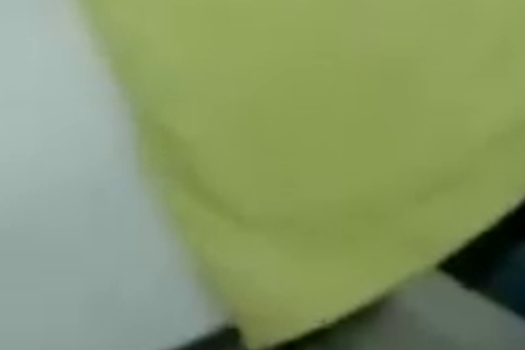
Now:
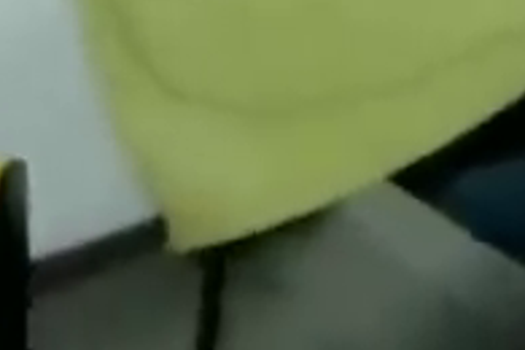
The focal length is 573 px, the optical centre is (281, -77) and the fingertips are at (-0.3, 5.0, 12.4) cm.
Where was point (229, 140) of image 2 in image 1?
[288, 251]
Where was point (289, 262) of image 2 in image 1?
out of view
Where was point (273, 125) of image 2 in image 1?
[327, 233]
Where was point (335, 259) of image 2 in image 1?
out of view
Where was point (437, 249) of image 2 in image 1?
[490, 331]
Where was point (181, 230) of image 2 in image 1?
[252, 331]
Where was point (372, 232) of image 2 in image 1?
[429, 322]
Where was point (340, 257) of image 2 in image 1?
[402, 347]
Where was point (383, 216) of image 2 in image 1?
[438, 306]
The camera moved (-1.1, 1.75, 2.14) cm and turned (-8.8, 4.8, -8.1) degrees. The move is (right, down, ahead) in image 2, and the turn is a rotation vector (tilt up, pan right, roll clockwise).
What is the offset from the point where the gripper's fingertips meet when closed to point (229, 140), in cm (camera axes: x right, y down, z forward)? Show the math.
In image 1: (288, 251)
Lens distortion: too large to triangulate
Estimated depth ≈ 17.0 cm
Right of the camera ≈ -1.6 cm
Down from the camera ≈ 6.8 cm
From the fingertips = (right, down, depth) − fingertips = (-1.6, 6.8, 17.0) − (-0.3, 5.0, 12.4) = (-1.3, 1.8, 4.6) cm
If I closed now, would that point be between the fingertips? no
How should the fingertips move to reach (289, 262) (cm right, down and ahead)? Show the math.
In image 1: out of view, so can't triangulate
Estimated depth ≈ 15.5 cm
Right of the camera ≈ 0.2 cm
Down from the camera ≈ 10.5 cm
From the fingertips = (right, down, depth) − fingertips = (0.2, 10.5, 15.5) − (-0.3, 5.0, 12.4) = (0.5, 5.5, 3.1) cm
If I closed now, would that point be between the fingertips? no
